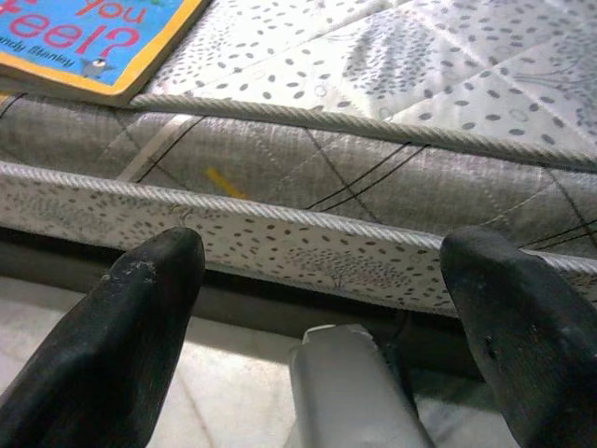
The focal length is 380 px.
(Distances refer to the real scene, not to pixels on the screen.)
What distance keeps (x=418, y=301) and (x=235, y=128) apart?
22.6cm

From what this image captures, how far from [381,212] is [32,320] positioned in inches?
23.74

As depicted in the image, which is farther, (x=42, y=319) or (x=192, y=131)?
(x=42, y=319)

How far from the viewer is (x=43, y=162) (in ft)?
0.99

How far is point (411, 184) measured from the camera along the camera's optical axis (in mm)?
237

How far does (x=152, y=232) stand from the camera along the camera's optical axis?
0.35 meters

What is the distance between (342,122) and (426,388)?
1.411 ft

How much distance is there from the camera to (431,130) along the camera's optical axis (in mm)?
231

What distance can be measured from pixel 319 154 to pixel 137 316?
19.6cm

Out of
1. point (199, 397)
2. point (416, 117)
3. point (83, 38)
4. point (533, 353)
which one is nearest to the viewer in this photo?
point (533, 353)

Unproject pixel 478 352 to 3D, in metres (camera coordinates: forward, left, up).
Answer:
(0.081, -0.038, -0.027)

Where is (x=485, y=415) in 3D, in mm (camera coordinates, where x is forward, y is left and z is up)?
(502, -244, -253)

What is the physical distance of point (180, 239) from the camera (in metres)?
0.09

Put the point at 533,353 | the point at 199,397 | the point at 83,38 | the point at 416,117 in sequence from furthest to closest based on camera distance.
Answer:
the point at 199,397 → the point at 83,38 → the point at 416,117 → the point at 533,353

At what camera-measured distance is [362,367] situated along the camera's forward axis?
0.713 feet

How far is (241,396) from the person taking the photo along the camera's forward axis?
524 millimetres

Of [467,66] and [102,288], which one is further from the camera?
[467,66]

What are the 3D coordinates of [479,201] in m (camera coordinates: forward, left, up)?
(0.233, -0.110, 0.015)

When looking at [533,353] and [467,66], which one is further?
[467,66]

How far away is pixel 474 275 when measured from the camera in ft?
0.27

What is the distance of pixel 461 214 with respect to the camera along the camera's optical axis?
0.24 meters

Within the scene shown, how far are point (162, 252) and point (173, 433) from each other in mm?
523

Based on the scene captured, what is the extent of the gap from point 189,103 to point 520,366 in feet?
0.81
